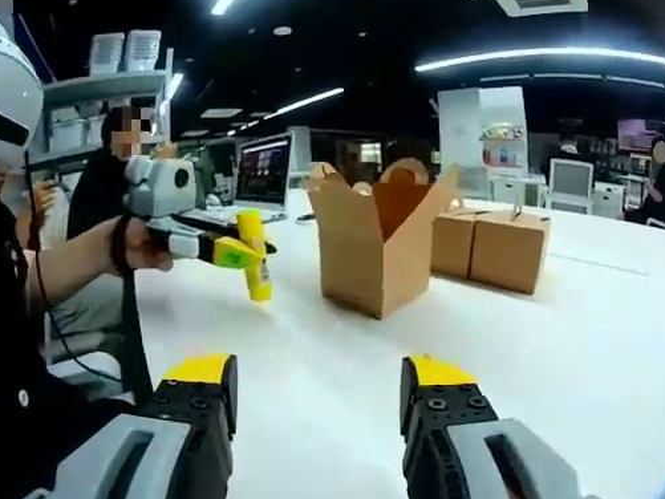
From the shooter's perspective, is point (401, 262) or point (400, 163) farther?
point (400, 163)

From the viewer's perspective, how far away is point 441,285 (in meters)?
0.341

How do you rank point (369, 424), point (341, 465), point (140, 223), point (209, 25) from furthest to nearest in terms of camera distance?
point (209, 25) > point (140, 223) > point (369, 424) > point (341, 465)

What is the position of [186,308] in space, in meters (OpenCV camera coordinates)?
(-0.176, 0.075, 0.304)

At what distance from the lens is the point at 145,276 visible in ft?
1.307

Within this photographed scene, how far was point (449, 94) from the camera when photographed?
4.540m

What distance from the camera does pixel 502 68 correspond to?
330.5 centimetres

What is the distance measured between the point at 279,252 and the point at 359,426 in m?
0.391

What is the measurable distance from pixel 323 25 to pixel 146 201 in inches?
130.51

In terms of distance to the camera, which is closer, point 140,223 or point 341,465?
point 341,465

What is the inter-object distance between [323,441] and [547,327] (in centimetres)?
23.8

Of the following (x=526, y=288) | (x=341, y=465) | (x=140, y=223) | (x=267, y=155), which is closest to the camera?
(x=341, y=465)

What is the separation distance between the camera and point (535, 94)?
348.7cm

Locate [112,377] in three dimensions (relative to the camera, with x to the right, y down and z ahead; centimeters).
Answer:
(-37.1, 23.2, 33.2)

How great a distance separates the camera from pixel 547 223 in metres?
0.283

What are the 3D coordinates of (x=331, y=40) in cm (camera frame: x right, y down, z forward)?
(1.7, -264.6, 284.2)

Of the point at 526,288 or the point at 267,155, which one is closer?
the point at 526,288

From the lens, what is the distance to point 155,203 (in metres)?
0.253

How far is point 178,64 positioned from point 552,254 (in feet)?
14.649

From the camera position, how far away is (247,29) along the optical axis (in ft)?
7.803

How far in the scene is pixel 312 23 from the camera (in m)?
2.372

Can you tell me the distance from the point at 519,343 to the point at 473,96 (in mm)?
5531

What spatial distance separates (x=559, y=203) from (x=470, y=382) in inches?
104.66
